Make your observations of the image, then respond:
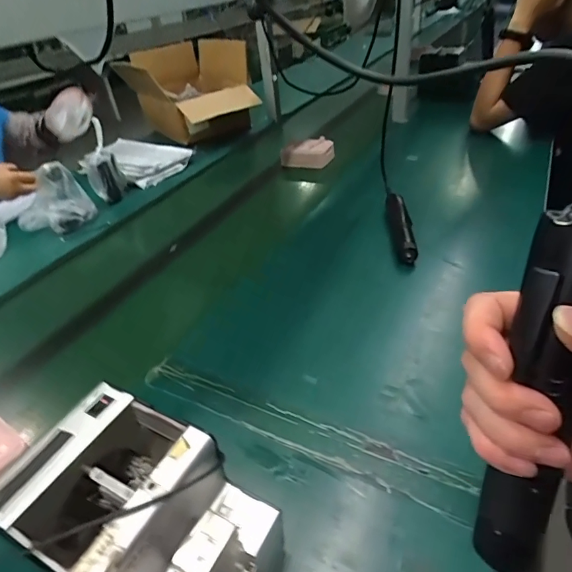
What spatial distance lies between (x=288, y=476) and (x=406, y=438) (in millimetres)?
137

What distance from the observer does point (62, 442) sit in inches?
13.40

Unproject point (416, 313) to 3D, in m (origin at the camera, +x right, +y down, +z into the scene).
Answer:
(0.193, 0.040, 0.644)

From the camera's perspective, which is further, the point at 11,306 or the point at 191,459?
the point at 11,306

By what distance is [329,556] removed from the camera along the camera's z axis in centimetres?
39.9

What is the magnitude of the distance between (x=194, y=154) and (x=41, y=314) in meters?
0.68

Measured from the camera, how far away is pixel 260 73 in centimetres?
140.0

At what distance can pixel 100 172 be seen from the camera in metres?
1.02

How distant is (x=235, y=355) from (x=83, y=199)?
1.877 feet

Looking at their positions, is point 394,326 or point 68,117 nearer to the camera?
point 394,326

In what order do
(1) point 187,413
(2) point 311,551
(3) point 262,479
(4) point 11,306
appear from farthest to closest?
(4) point 11,306 → (1) point 187,413 → (3) point 262,479 → (2) point 311,551

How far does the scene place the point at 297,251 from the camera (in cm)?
85.8

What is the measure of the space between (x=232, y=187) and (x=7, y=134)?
70.2 cm

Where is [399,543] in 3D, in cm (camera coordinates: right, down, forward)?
(10.5, 23.8, 40.3)

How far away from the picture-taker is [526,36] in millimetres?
1105

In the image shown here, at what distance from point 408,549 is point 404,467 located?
79 millimetres

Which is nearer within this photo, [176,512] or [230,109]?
[176,512]

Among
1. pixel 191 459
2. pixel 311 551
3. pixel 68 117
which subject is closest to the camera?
pixel 191 459

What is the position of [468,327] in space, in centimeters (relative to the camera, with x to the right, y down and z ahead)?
(9.1, 2.1, 21.7)

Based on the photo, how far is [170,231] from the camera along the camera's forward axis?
1.17 m

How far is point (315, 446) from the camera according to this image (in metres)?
0.48

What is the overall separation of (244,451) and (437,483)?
0.674 ft

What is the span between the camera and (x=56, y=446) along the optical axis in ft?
1.11
